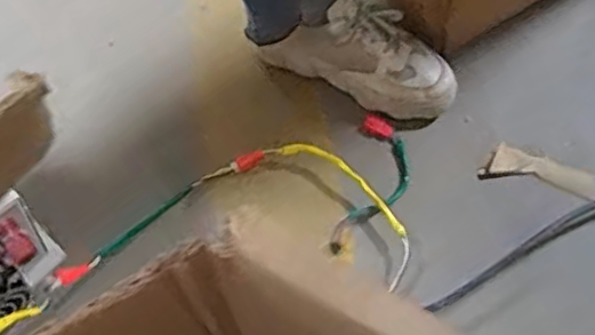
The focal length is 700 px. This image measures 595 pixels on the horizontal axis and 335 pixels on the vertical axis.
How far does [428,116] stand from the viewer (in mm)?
749

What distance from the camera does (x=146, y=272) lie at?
19.4 cm

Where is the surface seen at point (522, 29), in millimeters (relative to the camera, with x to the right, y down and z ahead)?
(261, -160, 797)

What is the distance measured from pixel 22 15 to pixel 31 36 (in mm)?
33

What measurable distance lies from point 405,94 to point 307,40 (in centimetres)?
12.0

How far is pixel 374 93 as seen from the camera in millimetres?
753

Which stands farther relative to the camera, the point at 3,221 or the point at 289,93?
the point at 289,93

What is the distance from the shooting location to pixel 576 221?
717 mm

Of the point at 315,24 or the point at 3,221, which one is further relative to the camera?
the point at 315,24

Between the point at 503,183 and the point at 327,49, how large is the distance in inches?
9.16

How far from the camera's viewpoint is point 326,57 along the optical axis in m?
0.75

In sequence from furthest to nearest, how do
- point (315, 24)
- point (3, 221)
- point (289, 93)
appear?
point (289, 93) → point (315, 24) → point (3, 221)

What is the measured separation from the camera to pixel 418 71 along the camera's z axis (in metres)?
0.74

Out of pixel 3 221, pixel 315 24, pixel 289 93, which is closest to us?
pixel 3 221

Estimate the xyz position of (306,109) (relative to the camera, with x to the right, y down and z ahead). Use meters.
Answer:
(0.011, -0.068, 0.806)

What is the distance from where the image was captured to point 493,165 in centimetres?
73.4

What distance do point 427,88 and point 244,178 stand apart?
218 mm

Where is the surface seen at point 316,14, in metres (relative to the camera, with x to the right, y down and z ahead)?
(0.020, -0.159, 0.712)

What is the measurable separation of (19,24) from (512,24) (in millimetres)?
670

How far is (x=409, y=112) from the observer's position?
75.4 centimetres

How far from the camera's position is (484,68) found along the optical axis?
815mm

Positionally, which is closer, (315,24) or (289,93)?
(315,24)

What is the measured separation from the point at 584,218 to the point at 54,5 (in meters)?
0.75
